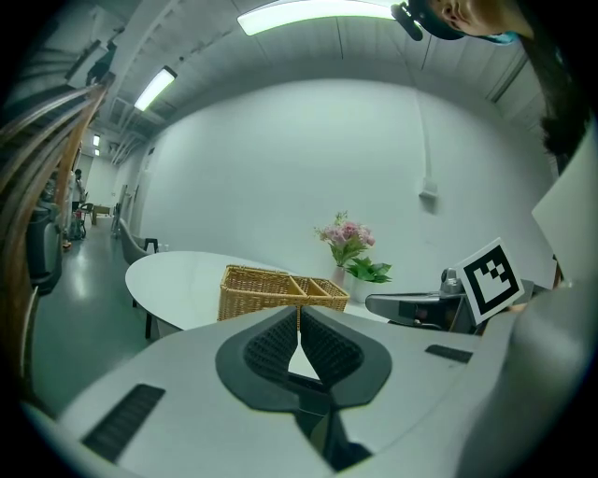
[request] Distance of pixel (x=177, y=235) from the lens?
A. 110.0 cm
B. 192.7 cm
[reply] A.
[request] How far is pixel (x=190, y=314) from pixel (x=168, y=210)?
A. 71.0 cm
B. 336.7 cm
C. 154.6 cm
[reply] C.
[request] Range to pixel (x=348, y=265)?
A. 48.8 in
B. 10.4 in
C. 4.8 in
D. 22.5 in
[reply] D.
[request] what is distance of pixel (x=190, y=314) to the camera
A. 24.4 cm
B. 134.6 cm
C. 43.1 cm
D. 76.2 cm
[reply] A.
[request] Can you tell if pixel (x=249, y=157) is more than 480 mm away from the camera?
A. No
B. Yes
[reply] B.
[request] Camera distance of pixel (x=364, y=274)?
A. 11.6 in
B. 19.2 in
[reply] B.
